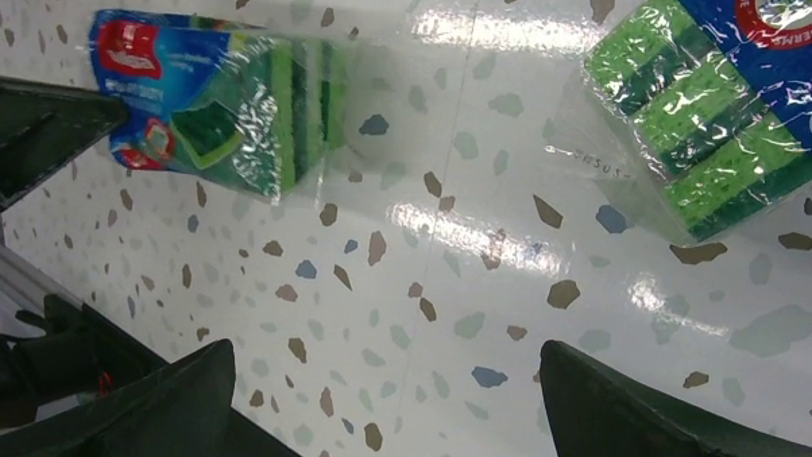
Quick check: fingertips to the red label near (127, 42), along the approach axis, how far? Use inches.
Projected onto the approach axis, the distance from the fingertips to the red label near (127, 42) comes to 7.1 inches.
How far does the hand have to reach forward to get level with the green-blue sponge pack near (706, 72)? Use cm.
The gripper's remaining advance to be level with the green-blue sponge pack near (706, 72) is 4.7 centimetres.
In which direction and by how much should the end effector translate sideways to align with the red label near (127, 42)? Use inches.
For the fingers to line up with the red label near (127, 42), the hand should shift 5.2 inches left.
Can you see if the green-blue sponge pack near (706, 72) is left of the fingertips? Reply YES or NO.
NO
